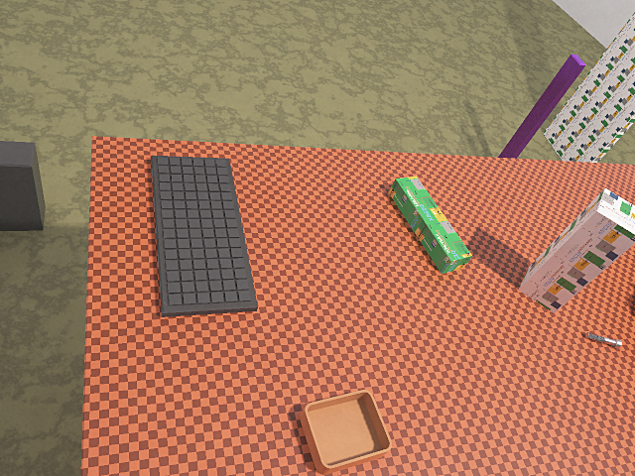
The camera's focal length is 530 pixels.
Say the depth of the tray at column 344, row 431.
67.9 centimeters
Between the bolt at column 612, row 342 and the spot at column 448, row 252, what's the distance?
31.6 centimeters
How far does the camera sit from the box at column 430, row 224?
91.8 centimeters
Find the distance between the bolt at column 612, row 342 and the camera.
89.6 centimeters
